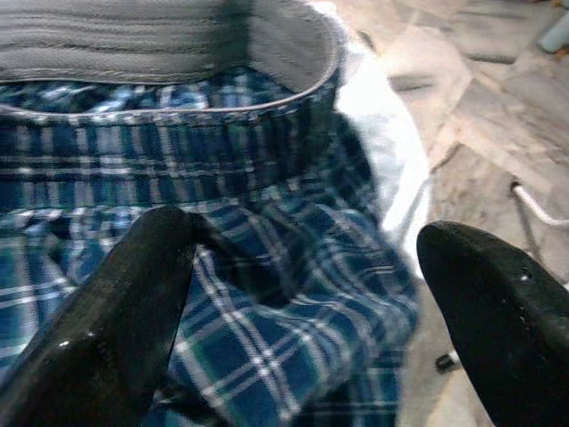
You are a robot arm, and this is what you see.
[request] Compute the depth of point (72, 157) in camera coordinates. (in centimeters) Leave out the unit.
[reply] 11.0
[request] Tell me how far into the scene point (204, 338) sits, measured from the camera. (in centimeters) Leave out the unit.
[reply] 8.6
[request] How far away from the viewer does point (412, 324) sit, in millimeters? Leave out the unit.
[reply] 122
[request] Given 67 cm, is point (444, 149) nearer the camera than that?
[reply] Nope.
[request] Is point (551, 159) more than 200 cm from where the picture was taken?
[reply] Nope.
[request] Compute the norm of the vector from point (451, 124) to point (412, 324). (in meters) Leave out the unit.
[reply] 1.126
